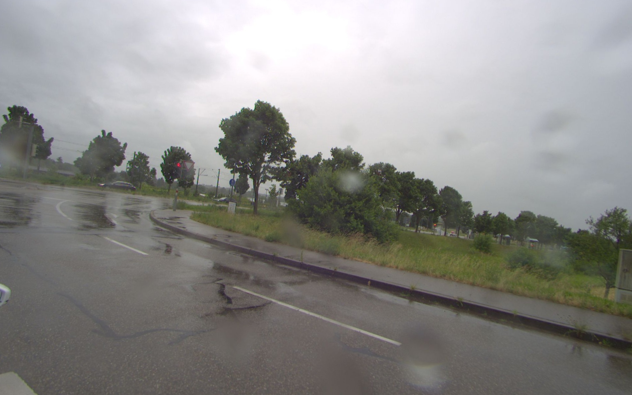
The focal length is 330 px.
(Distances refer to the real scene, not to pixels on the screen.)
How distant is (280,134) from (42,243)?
21748 mm

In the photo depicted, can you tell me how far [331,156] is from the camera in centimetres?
4359

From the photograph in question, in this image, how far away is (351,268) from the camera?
349 inches

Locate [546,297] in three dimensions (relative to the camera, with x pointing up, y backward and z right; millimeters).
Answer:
(-2316, -7750, 5523)

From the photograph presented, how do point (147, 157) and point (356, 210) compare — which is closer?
point (356, 210)

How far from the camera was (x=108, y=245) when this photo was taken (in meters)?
7.93

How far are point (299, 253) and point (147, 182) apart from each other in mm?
72533

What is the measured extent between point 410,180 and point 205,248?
161ft

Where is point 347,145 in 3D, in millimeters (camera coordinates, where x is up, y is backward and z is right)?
(6528, -43505, 4185)

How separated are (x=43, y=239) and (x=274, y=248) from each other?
5922mm

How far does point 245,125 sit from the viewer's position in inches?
1073

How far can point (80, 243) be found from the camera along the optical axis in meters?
7.64

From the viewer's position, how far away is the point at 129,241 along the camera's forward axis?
920 centimetres

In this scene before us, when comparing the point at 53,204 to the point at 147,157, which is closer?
the point at 53,204

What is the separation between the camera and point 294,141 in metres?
28.8

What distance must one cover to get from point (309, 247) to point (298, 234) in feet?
10.4

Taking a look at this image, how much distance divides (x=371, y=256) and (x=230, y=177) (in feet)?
61.1

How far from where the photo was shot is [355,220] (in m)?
22.3

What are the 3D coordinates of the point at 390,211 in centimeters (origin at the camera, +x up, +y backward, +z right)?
(-103, -2480, 563)

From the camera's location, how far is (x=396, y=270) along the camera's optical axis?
9.49 metres

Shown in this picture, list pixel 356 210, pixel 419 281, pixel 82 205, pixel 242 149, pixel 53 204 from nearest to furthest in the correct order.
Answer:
pixel 419 281
pixel 53 204
pixel 82 205
pixel 356 210
pixel 242 149

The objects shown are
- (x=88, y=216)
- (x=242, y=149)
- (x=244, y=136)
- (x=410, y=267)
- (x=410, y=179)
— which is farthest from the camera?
(x=410, y=179)

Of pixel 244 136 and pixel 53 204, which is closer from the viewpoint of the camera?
pixel 53 204
